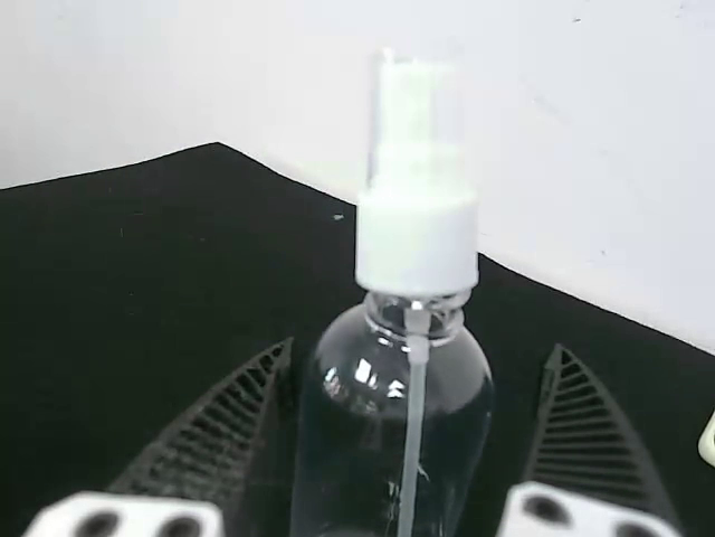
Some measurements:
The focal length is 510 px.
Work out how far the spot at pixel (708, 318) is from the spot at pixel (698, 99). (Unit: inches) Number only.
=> 5.1
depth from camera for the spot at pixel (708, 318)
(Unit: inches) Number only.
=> 12.0
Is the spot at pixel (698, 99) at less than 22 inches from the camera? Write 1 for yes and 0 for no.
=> 1
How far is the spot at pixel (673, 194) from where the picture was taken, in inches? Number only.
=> 11.8
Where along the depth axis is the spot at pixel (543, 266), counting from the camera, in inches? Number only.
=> 14.4
